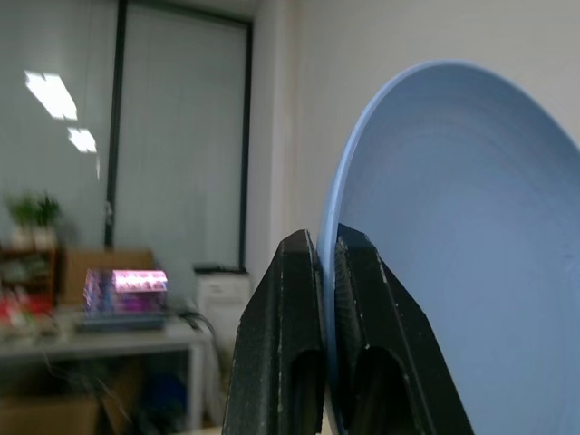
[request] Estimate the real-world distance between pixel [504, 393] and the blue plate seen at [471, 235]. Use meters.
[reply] Somewhere around 0.062 m.
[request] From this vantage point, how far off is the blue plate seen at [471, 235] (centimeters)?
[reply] That's 14.8 cm.
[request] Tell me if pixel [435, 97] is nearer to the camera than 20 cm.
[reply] yes
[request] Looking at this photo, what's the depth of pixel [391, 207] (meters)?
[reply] Approximately 0.125 m.
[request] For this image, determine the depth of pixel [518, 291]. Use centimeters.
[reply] Approximately 15.2 cm.
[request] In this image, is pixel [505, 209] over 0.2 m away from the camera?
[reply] no
